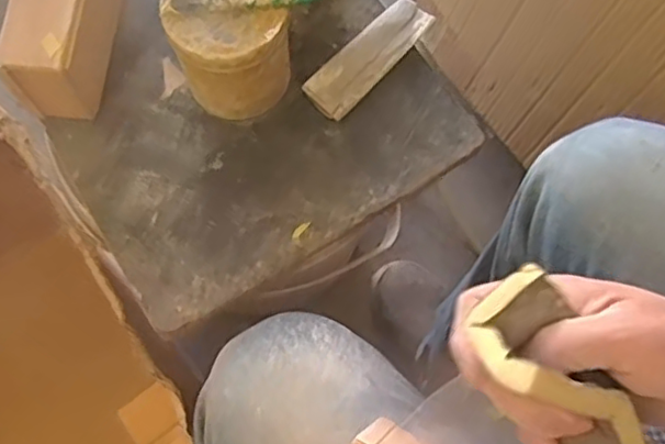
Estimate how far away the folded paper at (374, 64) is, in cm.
52.7
